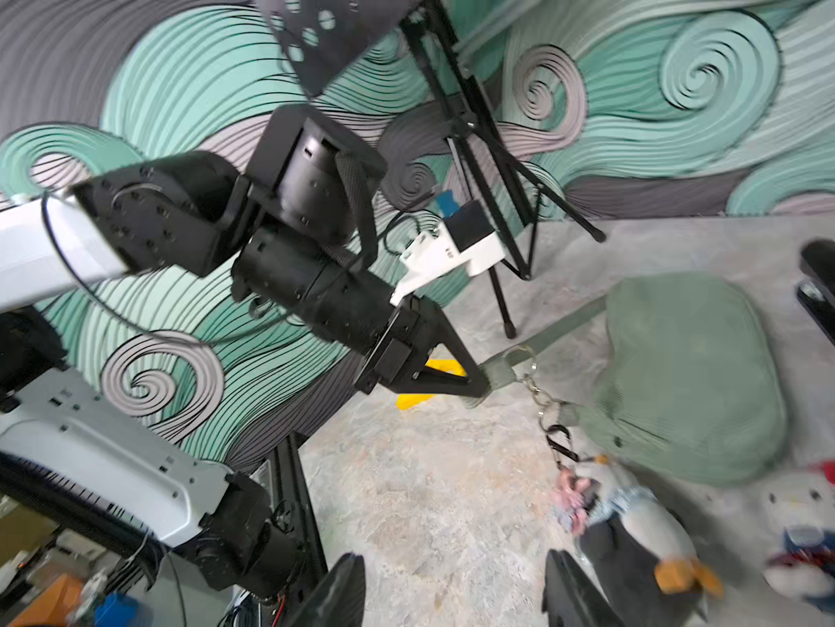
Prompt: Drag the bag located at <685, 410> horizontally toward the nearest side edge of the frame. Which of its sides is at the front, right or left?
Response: right

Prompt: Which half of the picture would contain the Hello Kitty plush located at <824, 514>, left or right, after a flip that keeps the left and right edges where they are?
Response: right

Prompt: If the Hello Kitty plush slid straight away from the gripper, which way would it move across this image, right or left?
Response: right

